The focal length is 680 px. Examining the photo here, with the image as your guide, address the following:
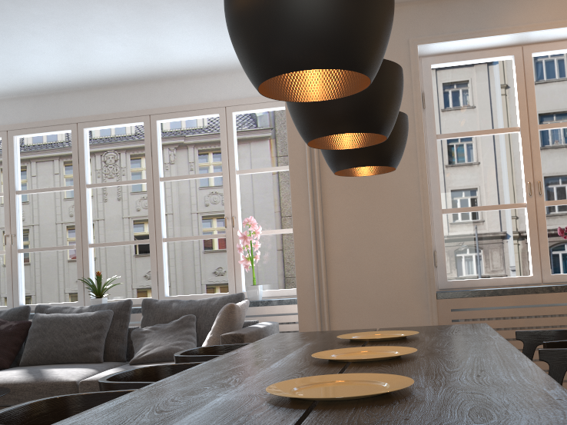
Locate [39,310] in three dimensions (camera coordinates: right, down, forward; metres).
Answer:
(-1.94, 0.78, 5.44)

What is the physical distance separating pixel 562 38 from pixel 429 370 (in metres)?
3.55

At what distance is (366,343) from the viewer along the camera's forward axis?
284 centimetres

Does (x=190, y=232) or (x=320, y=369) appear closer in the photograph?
(x=320, y=369)

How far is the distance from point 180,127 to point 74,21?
5954 cm

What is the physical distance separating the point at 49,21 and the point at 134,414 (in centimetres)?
381

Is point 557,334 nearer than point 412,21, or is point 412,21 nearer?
point 557,334

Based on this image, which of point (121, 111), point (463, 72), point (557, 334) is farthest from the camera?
point (463, 72)

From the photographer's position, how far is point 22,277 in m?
39.6

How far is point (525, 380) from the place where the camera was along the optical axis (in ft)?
5.25

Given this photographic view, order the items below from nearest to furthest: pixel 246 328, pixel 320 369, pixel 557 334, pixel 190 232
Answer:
pixel 320 369 < pixel 557 334 < pixel 246 328 < pixel 190 232

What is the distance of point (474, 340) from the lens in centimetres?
256

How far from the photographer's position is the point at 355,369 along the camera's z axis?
78.2 inches

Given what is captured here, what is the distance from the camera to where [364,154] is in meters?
2.85

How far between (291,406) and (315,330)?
10.4 ft

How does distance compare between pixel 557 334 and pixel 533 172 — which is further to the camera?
pixel 533 172

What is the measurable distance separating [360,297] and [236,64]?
92.7 inches

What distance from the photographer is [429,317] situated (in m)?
4.46

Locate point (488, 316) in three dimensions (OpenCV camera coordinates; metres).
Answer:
(1.34, 0.68, 4.38)

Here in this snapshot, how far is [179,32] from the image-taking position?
16.4 feet

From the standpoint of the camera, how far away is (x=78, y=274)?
6.03 metres

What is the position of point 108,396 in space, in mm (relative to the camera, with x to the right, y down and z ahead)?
(-494, 522, 1921)

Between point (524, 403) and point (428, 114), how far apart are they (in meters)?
3.68
